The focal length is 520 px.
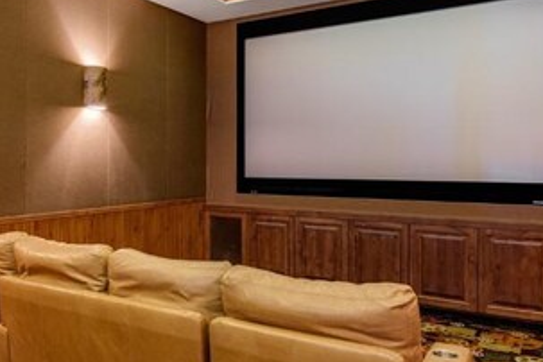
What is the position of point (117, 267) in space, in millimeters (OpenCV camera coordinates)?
(-672, 374, 2192)

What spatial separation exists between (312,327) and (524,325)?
3.55 meters

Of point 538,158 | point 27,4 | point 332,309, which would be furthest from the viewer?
point 538,158

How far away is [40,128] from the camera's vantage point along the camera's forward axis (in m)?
4.05

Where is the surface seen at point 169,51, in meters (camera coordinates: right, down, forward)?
(-1.14, -1.42, 5.57)

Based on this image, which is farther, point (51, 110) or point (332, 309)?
point (51, 110)

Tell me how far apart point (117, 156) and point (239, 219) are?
168cm

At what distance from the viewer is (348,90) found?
5429 millimetres

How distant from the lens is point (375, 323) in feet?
5.58

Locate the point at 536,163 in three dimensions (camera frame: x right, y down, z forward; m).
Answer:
(2.13, -0.15, 4.74)

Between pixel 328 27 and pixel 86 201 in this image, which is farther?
pixel 328 27

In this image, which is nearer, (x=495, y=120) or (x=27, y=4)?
(x=27, y=4)

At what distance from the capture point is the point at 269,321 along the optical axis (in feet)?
6.05

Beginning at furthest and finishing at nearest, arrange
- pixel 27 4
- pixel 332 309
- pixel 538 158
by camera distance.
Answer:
pixel 538 158, pixel 27 4, pixel 332 309

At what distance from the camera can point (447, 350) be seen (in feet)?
7.57

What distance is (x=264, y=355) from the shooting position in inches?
70.6

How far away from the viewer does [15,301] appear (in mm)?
2389

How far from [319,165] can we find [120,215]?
2126 mm

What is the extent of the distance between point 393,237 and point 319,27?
2.24m

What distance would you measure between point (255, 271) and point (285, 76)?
4077 mm

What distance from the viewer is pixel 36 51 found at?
3.99 m

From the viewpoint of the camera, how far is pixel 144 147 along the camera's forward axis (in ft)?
17.1

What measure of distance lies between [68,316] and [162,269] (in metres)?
0.52
